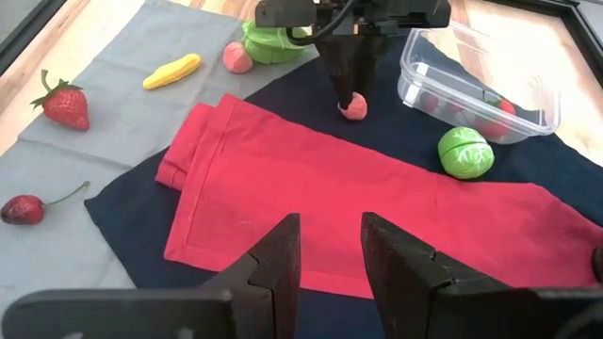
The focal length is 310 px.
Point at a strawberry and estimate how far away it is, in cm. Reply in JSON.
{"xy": [62, 102], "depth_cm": 24.3}
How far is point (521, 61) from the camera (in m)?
0.44
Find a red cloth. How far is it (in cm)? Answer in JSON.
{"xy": [311, 192], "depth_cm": 26.4}
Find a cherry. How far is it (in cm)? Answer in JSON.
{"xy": [24, 207], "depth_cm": 20.8}
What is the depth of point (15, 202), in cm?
20.8
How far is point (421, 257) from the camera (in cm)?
7.0
